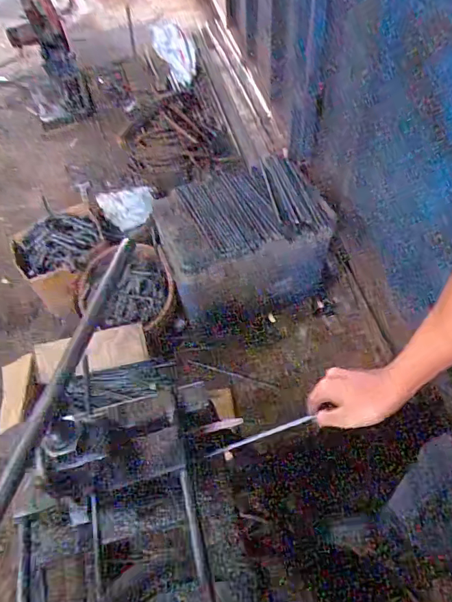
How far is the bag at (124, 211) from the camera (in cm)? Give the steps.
Edge pixels: (95, 200), (154, 200)
Real size ≈ 22.0 cm
Apparent size = 154 − 95 = 59 px
Focal length ≈ 460 px
Distance = focal length × real size ÷ apparent size = 460 × 22.0 ÷ 59 = 171.5 cm
